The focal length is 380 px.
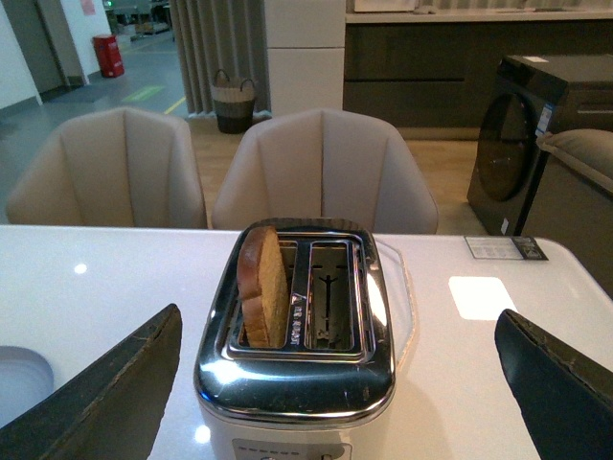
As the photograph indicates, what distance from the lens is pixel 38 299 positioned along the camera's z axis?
24.22 inches

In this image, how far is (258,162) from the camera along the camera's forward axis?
0.87 meters

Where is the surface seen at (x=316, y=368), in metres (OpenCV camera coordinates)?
(0.007, 0.096, 0.274)

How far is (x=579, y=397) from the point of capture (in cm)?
7.3

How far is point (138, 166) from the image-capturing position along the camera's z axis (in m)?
0.96

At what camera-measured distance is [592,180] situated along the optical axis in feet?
4.13

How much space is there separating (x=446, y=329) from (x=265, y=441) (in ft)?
1.22

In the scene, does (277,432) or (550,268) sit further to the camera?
(550,268)

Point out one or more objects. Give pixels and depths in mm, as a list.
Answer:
- bread (263,288): 315 mm
- toaster (298,356): 283 mm

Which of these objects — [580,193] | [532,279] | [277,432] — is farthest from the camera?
[580,193]

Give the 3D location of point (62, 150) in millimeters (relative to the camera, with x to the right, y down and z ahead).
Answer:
(-602, -206, 933)

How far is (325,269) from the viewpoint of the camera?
42.3 cm

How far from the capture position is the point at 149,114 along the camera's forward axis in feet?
3.11

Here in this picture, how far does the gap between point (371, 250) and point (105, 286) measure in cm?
48.2

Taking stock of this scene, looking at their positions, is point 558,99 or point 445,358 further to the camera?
point 558,99

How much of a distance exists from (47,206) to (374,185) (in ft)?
2.59

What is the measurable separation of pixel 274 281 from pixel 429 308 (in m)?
0.33

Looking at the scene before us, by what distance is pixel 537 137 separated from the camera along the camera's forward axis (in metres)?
1.59
